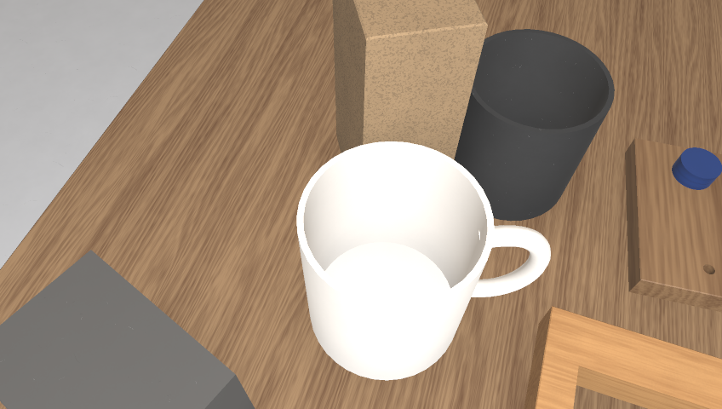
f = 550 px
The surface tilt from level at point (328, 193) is 90°.
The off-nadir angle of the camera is 34°.
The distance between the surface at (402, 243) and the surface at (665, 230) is 15.9cm.
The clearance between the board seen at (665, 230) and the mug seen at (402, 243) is 7.2cm.
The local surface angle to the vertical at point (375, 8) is 90°.
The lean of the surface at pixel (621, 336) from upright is 90°.
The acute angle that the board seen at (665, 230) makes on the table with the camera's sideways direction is 76°.
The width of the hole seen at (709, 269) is 0.7cm.
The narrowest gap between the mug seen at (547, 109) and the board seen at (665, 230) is 4.0cm.
